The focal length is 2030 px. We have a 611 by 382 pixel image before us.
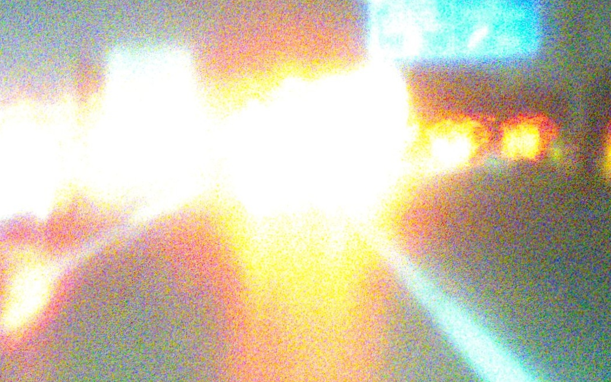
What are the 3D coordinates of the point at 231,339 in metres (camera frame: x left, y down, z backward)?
(0.53, 1.06, -14.63)

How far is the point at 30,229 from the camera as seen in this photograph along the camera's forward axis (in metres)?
26.8

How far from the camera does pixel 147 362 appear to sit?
43.3ft

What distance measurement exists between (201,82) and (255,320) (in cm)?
4215

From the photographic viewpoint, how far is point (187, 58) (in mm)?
58243

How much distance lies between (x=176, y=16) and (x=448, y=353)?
4472 cm

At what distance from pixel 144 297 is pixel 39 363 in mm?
4843

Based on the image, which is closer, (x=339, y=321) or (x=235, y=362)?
(x=235, y=362)

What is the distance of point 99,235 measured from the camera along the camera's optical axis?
27.2m

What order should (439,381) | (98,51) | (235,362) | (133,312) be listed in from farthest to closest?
(98,51), (133,312), (235,362), (439,381)

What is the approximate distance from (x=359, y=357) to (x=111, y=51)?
44995mm

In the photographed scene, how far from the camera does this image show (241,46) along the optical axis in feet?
192

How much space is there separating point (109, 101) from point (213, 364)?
149ft

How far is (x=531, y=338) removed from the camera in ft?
48.5

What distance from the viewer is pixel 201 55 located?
58.3 meters

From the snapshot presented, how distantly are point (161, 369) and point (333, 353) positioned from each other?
1.86 metres

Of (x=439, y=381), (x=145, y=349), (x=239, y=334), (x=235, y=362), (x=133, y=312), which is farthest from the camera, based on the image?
(x=133, y=312)

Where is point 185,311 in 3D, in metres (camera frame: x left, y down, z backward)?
(0.97, 0.97, -16.50)

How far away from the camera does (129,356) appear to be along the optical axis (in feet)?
45.7

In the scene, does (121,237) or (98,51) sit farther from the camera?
(98,51)

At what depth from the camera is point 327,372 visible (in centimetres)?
1279

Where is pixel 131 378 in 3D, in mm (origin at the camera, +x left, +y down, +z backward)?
(1052, 1132, -12339)

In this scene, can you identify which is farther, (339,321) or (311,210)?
(311,210)
